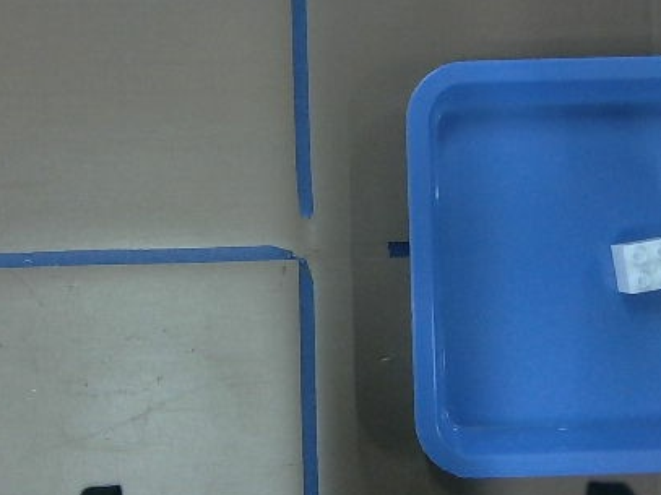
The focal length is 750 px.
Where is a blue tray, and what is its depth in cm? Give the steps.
Position in the image: (546, 161)
Edge pixels: (610, 59), (619, 472)
Apparent size = √((619 − 610)² + (472 − 59)²) = 413 px
Actual size ≈ 26.4 cm
Depth = focal length × actual size ÷ apparent size = 750 × 26.4 ÷ 413 = 47.9 cm
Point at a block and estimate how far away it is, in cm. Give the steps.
Position in the image: (643, 263)
Edge pixels: (640, 240), (648, 291)
Apparent size = √((648 − 640)² + (291 − 240)²) = 52 px
Actual size ≈ 3.3 cm
Depth = focal length × actual size ÷ apparent size = 750 × 3.3 ÷ 52 = 47.6 cm
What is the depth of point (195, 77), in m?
0.512
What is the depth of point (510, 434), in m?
0.507
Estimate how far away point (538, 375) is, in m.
0.510
